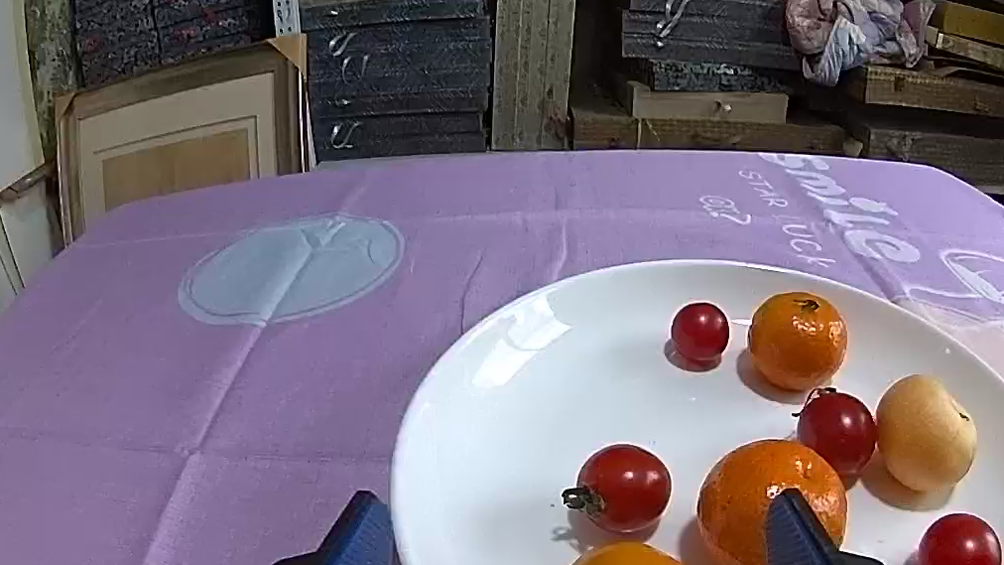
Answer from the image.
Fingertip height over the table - 79 mm
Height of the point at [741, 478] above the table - 49 mm
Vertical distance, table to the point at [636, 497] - 30 mm
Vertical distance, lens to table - 182 mm
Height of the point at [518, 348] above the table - 28 mm
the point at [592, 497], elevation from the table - 32 mm
